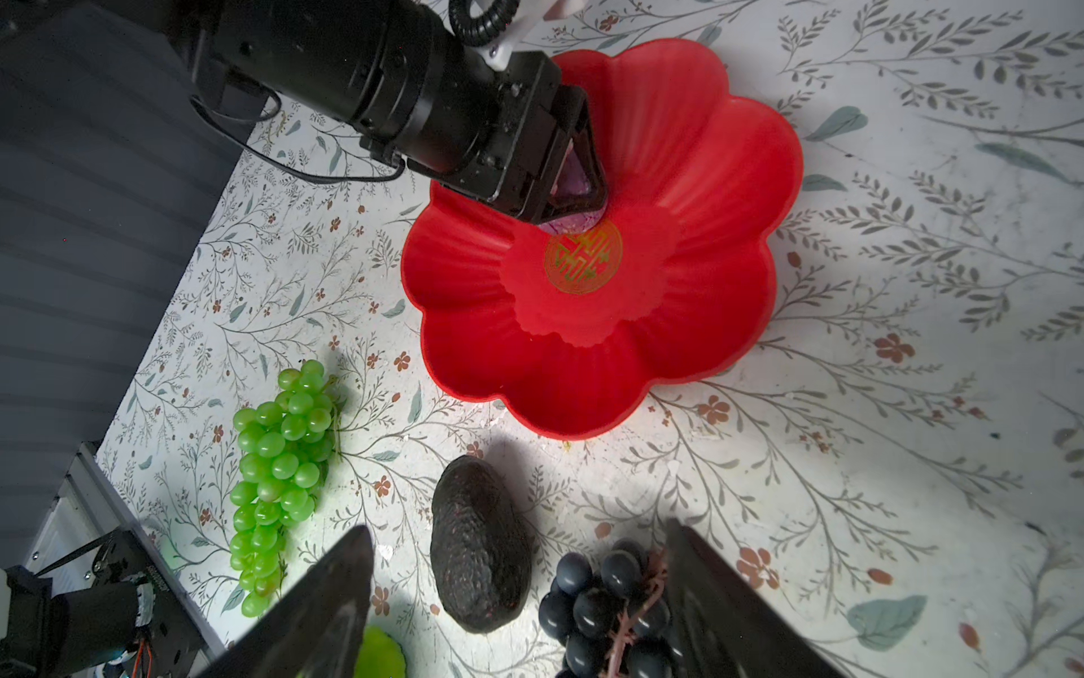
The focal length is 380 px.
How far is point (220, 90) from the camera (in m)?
0.138
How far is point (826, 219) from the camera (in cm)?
22.4
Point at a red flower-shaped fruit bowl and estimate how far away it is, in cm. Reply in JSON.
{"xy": [562, 321], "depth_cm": 27.6}
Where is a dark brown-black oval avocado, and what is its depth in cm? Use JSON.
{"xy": [480, 547], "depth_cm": 20.7}
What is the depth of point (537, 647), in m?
0.229
